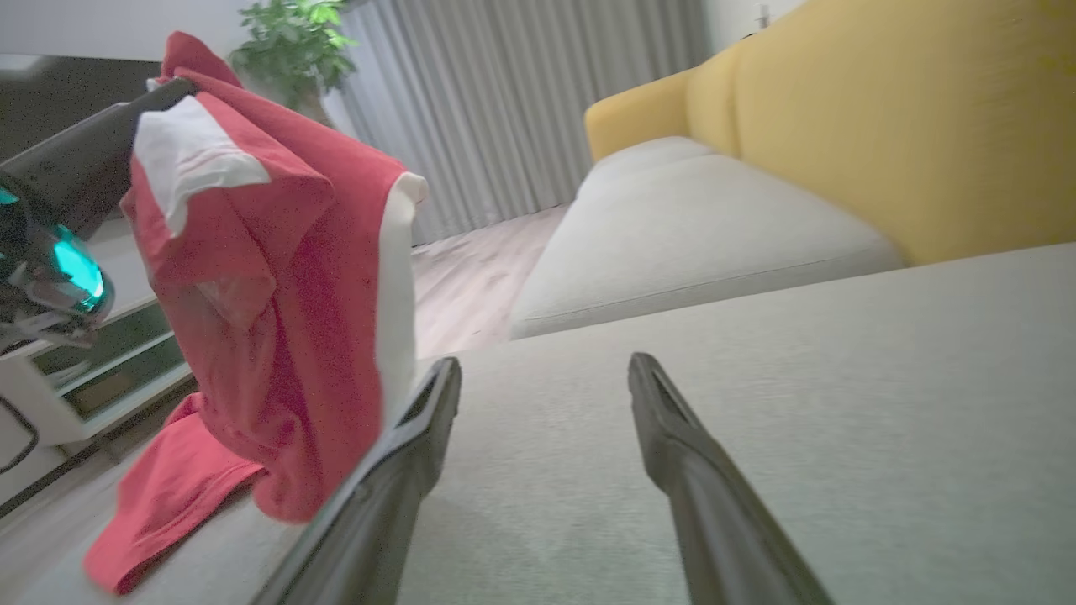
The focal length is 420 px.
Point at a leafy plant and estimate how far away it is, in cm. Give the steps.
Location: (291, 39)
Edges: (248, 36), (355, 68)
Size in pixels = sqrt((355 - 248)^2 + (68 - 36)^2) = 112 px
Actual size ≈ 72.4 cm
Depth = focal length * actual size / size in pixels = 420 * 72.4 / 112 = 271.5 cm
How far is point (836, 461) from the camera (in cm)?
20.3
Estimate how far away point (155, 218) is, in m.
0.14
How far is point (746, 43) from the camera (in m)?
1.27
